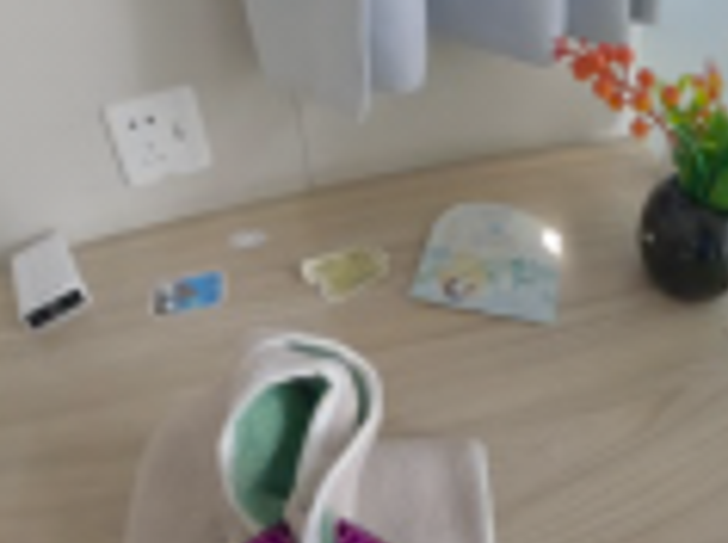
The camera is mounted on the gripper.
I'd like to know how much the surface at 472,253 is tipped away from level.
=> 1 deg
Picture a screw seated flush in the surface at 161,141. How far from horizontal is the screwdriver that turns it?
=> 0 deg
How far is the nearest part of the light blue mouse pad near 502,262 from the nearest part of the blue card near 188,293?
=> 158mm
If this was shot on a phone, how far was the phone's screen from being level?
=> 51 deg
